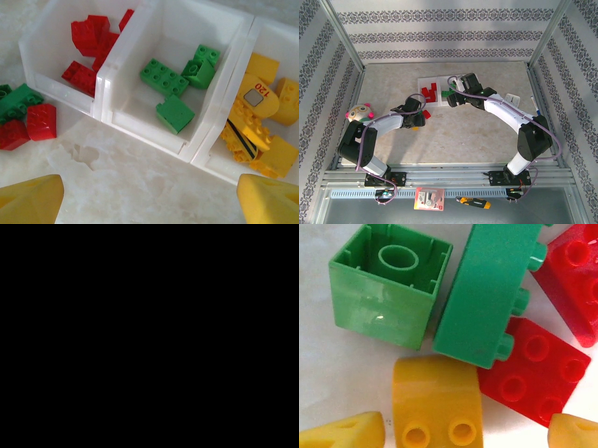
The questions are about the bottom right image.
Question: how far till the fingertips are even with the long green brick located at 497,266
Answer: 0.8 centimeters

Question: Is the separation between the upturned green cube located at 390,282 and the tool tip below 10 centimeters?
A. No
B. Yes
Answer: B

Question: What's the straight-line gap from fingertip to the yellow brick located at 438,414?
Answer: 1.2 centimeters

